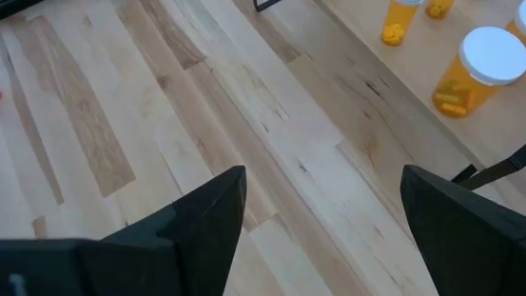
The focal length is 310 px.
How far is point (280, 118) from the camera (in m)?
0.438
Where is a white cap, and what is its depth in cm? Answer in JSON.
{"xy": [495, 57], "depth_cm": 21.2}
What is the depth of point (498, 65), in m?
0.209
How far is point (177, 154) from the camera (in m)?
0.420
